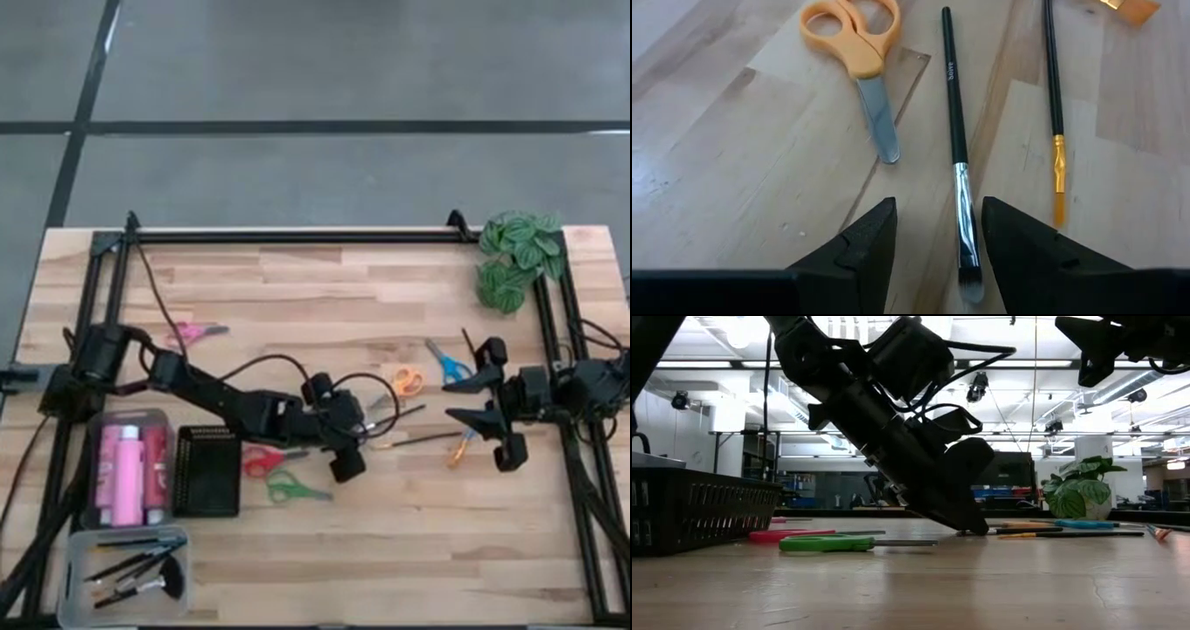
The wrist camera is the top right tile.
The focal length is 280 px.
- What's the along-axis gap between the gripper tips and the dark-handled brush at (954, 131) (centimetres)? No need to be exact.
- 3cm
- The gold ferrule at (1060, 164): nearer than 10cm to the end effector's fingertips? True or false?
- true
